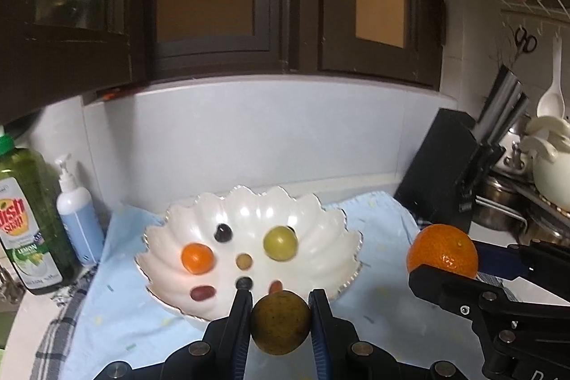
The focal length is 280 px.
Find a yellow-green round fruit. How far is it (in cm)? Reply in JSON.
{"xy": [282, 315], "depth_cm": 10.2}
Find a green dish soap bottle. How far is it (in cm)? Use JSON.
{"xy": [49, 265], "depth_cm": 30.1}
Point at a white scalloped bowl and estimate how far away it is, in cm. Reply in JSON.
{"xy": [327, 262], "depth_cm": 36.7}
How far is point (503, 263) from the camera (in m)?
0.124
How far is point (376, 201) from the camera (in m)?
0.499
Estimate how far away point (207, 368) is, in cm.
7.2
